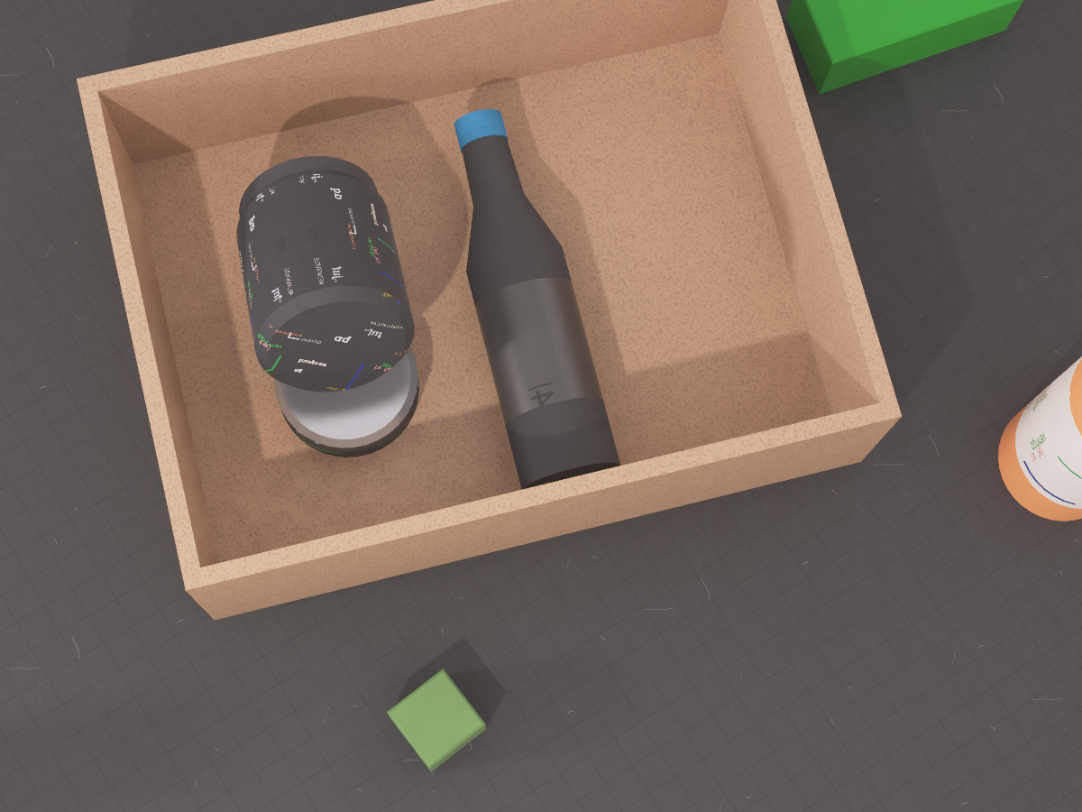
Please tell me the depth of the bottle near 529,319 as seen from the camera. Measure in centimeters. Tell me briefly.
116 centimeters, roughly.
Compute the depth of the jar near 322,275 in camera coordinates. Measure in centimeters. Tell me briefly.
I'd say 108 centimeters.
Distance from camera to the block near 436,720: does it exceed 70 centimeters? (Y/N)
Y
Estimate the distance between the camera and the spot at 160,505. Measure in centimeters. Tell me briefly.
119 centimeters, roughly.
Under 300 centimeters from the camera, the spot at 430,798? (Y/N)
Y
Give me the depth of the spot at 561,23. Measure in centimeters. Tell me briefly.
Around 119 centimeters.
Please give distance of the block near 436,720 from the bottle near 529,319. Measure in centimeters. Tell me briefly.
Estimated: 24 centimeters.
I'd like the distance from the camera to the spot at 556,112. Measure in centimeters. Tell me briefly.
Estimated at 125 centimeters.
